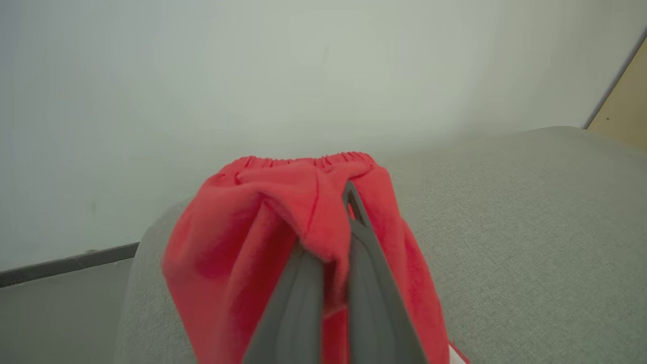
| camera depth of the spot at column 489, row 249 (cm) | 27.9 |
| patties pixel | not in frame |
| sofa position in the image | column 530, row 213 |
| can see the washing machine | N |
